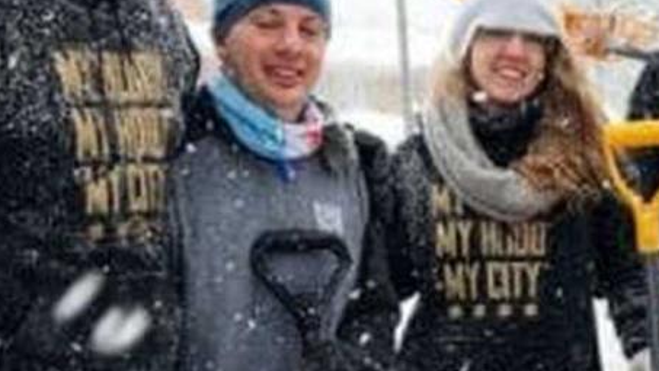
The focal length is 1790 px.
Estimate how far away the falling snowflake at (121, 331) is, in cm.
301.6
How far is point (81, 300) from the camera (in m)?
2.934
